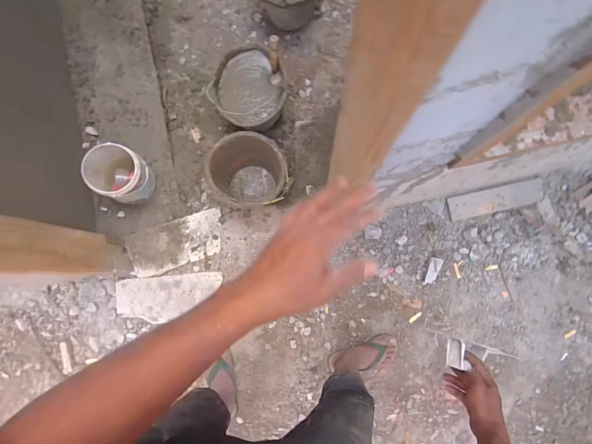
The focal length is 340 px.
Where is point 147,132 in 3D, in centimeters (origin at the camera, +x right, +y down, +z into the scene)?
(-57.0, -34.1, 140.1)

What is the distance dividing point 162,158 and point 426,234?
1.07 metres

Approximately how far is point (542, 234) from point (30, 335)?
1.98 m

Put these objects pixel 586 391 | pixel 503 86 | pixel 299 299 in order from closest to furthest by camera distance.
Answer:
pixel 299 299
pixel 503 86
pixel 586 391

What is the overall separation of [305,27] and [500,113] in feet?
3.81

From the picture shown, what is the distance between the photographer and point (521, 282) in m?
1.23

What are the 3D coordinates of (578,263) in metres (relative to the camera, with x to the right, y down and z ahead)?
(1.089, 0.159, 1.210)

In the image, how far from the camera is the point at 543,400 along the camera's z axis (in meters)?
1.16

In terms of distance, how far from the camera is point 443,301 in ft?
4.04

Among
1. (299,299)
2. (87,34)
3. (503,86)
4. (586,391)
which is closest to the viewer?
(299,299)

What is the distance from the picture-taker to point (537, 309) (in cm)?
120.2

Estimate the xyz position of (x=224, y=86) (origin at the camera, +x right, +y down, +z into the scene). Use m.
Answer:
(-0.252, -0.493, 1.309)

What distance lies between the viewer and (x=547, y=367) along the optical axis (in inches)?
46.02

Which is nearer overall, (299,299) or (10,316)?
(299,299)

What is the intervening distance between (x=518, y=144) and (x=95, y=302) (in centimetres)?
144.4

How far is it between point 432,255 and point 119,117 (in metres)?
1.33

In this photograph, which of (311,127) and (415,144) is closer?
(415,144)

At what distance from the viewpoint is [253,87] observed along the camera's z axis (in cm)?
130.1

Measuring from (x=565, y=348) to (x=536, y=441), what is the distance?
365 mm

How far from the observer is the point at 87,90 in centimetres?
144.3

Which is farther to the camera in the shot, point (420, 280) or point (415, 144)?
point (420, 280)

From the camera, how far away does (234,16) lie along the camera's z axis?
1553 mm

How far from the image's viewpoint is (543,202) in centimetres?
123.4
